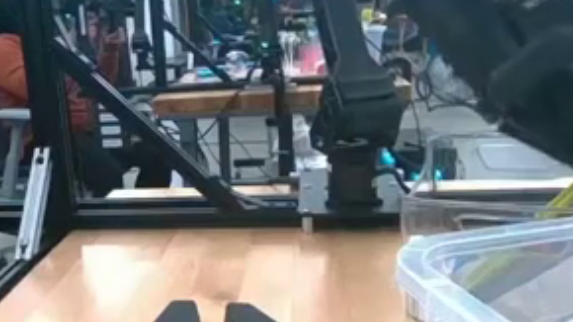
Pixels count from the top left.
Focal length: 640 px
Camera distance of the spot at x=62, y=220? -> 81.3 centimeters
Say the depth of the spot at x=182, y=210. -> 86.5 centimeters
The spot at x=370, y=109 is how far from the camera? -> 73.7 centimeters
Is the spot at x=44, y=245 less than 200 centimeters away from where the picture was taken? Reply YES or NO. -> YES
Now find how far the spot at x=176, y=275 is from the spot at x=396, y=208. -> 27.7 centimeters
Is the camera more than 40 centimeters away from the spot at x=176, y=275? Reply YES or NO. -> YES
